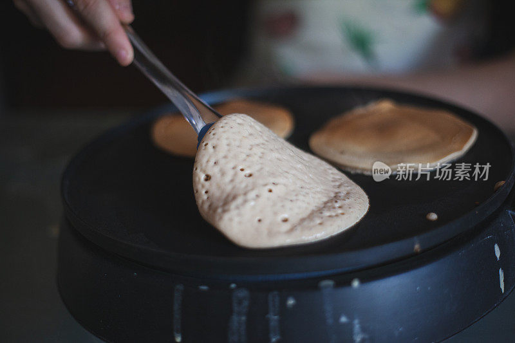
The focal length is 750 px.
the golden brown pancake at (393, 136) measured length ... 12.5 centimetres.
camera proximity the cooked pancake at (270, 187) vs the golden brown pancake at (393, 136) ... The cooked pancake.
the metal ladle handle at (170, 85) depth estimate ... 54.2 centimetres.
